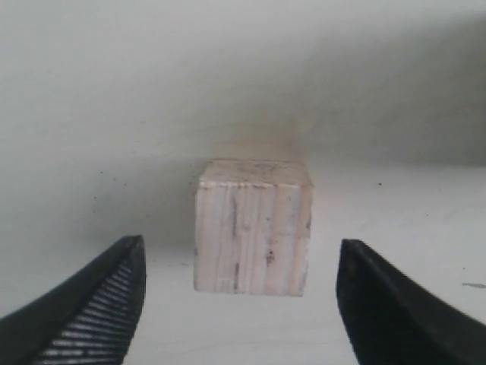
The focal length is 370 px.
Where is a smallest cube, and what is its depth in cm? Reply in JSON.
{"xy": [254, 204], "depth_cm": 15.5}
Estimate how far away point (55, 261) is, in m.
0.217
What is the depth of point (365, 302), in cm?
9.8
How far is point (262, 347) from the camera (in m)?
0.224
